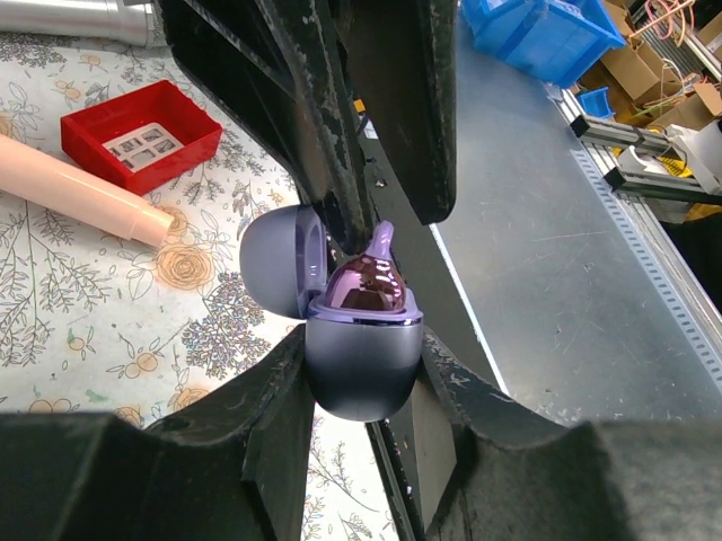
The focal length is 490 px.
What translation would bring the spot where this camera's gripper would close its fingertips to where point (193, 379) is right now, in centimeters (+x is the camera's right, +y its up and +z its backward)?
(-10.9, -5.0, -16.7)

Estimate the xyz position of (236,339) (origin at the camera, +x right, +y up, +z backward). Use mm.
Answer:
(-88, -49, -343)

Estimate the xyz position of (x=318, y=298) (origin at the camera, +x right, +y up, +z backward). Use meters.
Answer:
(-0.009, -0.006, -0.109)

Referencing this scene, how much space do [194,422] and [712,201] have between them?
1.037 m

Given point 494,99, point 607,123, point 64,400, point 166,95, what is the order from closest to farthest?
point 64,400 → point 166,95 → point 494,99 → point 607,123

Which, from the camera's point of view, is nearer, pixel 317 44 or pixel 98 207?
pixel 317 44

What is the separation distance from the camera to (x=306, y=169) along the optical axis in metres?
0.111

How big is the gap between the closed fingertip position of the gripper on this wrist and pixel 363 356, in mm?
47

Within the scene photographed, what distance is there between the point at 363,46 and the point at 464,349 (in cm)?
34.0

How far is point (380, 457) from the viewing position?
1.126 ft

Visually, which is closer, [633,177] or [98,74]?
[98,74]

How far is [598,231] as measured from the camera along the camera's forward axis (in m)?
0.642

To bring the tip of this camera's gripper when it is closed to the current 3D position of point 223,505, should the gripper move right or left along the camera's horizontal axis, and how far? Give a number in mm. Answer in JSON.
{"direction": "left", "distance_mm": 17}

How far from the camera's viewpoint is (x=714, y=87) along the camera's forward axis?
2.786 meters

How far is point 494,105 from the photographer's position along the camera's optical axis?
704 millimetres

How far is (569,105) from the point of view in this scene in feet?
2.710

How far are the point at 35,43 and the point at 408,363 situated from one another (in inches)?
18.13

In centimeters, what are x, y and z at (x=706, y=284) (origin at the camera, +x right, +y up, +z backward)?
(56.6, -2.3, -77.5)

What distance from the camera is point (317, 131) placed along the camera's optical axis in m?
0.100

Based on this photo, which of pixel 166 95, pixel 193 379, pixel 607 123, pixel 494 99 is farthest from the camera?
pixel 607 123

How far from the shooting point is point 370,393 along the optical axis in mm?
106

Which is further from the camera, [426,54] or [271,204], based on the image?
[271,204]

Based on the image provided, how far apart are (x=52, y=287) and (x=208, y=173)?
0.155m

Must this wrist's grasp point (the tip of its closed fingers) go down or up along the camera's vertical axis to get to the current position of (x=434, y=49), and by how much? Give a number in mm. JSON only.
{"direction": "up", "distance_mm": 67}

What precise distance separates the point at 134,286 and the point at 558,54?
0.758 metres

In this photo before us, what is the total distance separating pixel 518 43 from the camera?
30.10 inches

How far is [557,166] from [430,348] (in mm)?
654
